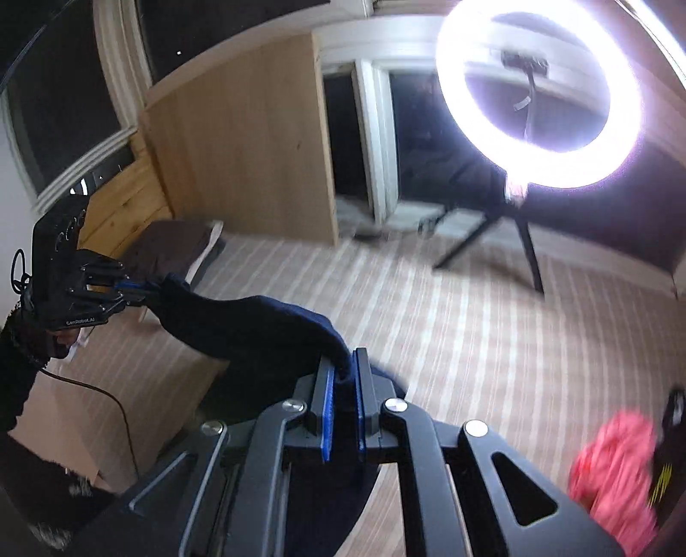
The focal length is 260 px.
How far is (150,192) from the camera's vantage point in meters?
0.628

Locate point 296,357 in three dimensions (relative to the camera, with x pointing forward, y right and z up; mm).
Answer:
(140, -27, -40)

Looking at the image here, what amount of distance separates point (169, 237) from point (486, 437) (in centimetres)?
66.1

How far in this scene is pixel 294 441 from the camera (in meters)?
0.063

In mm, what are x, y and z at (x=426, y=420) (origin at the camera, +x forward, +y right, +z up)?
(68, 24, -40)

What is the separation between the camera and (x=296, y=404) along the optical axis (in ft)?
0.259

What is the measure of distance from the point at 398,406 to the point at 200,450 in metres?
0.060

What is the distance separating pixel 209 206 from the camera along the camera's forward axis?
0.682 m

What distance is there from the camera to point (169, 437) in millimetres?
290

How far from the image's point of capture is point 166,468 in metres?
0.045

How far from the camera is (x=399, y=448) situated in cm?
6.3

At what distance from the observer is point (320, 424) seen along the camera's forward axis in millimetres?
69

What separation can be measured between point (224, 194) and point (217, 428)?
2.313ft

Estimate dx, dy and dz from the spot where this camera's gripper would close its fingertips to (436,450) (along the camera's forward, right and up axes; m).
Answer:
(-0.075, 0.022, -0.006)

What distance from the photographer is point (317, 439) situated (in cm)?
6.5

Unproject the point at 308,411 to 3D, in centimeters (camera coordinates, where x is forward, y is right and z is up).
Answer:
(7.5, -1.1, -4.0)

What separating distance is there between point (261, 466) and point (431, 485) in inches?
1.54
